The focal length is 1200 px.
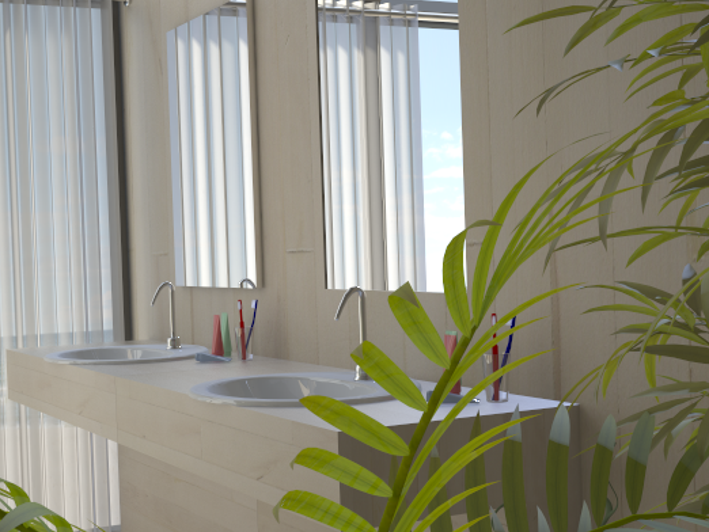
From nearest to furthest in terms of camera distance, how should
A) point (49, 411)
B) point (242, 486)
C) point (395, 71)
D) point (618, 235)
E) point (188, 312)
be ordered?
1. point (618, 235)
2. point (242, 486)
3. point (395, 71)
4. point (49, 411)
5. point (188, 312)

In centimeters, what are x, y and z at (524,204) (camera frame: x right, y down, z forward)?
(34, -13, 246)

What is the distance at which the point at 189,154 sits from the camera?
13.0 feet

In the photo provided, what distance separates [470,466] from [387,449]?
10.8 inches

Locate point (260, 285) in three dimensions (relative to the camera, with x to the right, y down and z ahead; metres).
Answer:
(-0.28, 0.06, 3.54)

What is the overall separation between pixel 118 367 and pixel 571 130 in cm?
160

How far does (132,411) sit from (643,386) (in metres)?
1.36

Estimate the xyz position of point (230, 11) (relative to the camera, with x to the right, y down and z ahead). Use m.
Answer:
(-0.38, -0.77, 3.63)

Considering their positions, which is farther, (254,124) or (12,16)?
(12,16)

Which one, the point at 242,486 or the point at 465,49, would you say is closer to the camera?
the point at 242,486

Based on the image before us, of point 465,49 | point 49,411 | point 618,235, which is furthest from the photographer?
point 49,411

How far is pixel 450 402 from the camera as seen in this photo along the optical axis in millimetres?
2374

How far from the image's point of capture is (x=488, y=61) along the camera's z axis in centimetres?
255

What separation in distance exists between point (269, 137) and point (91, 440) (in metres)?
1.57

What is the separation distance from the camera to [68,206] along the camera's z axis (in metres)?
4.37

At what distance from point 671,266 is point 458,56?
774 mm

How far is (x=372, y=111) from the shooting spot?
2976mm

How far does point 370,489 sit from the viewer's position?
67 cm

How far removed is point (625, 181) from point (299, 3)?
137 centimetres

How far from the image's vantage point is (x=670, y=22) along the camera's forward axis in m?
2.10

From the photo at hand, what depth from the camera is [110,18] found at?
174 inches

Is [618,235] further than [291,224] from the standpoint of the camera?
No

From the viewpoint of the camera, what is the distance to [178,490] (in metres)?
3.85
